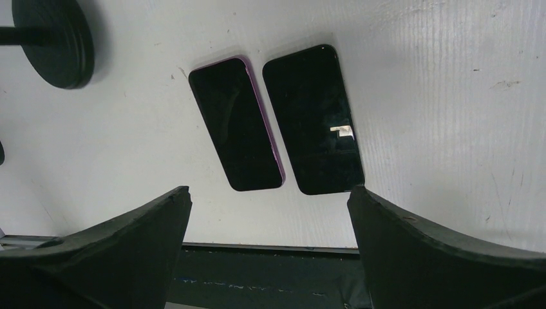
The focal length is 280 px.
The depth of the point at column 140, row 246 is 76 millimetres.
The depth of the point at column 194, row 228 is 403 millimetres.
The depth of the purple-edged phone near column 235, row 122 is 299 millimetres.
